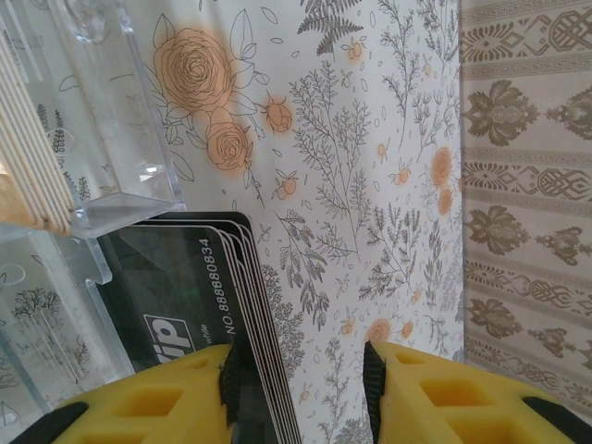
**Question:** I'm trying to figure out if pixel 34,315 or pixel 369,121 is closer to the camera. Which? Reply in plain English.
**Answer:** Pixel 34,315, it seems.

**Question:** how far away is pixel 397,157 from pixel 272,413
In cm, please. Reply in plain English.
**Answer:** About 25.7 cm.

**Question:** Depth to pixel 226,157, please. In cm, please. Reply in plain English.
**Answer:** 20.4 cm from the camera.

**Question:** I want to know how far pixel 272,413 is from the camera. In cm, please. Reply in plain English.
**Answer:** It's 9.7 cm away.

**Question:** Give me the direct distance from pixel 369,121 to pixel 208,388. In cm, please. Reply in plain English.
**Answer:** Roughly 24.7 cm in a straight line.

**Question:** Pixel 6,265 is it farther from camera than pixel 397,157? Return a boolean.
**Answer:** false

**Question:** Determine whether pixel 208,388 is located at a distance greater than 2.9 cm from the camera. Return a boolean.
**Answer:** true

